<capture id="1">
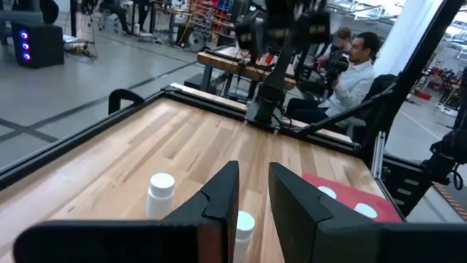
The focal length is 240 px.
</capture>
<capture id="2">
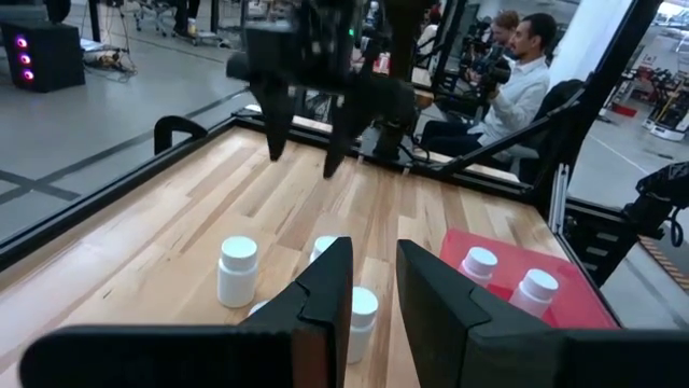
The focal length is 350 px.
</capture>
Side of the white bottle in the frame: left.
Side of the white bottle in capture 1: left.
